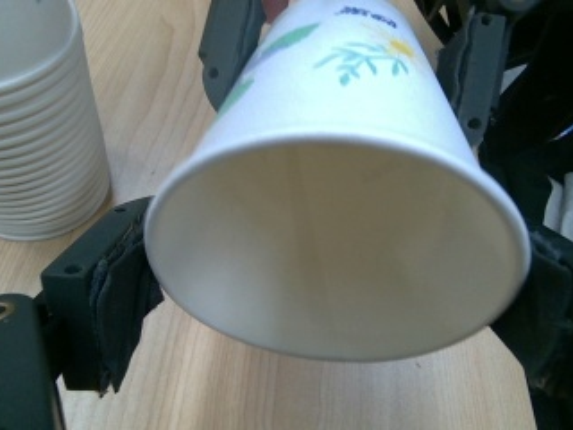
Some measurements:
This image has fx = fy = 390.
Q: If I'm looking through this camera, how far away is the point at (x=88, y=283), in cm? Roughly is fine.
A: 6 centimetres
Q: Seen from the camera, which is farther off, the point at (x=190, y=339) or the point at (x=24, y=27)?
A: The point at (x=190, y=339)
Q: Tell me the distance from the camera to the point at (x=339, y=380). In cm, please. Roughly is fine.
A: 19 centimetres
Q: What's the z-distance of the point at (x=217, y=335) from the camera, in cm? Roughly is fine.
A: 19 centimetres
